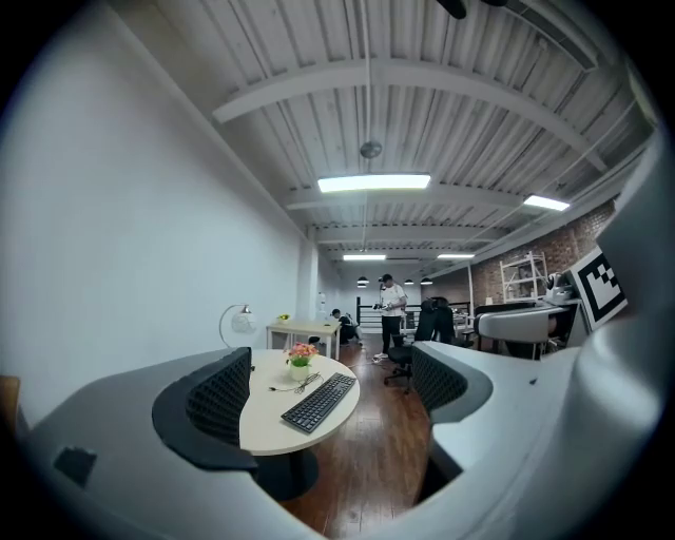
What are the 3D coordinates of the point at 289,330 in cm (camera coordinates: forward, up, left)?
(216.9, -88.1, 65.6)

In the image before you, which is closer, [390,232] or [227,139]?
[227,139]

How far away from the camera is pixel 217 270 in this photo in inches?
52.91

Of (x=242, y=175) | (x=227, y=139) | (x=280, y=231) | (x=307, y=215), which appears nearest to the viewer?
(x=227, y=139)

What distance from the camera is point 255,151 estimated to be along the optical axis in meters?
1.57

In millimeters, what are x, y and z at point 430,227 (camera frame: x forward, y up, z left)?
(3656, 1086, -2448)

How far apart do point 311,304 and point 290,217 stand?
1.86m

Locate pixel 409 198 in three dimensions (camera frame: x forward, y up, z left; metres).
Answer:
(2.204, 1.091, -1.146)

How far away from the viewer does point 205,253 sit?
1187mm

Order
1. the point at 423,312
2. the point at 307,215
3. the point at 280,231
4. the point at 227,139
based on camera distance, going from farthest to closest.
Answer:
the point at 307,215 → the point at 280,231 → the point at 423,312 → the point at 227,139

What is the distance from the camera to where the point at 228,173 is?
1.32 metres

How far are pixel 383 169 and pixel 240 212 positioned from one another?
1965 mm

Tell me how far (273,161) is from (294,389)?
2472 millimetres

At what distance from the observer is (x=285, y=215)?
8.355 ft

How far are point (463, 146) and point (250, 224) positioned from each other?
2888 millimetres

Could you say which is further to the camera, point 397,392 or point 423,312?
point 423,312

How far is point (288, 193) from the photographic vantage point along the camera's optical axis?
2469 mm

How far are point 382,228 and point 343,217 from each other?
104.0 cm

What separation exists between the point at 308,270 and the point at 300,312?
0.96 meters

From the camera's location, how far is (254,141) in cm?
146.4

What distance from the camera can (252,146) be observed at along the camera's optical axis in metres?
1.48

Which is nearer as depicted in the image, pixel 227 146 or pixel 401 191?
pixel 227 146

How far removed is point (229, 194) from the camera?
1.39 m
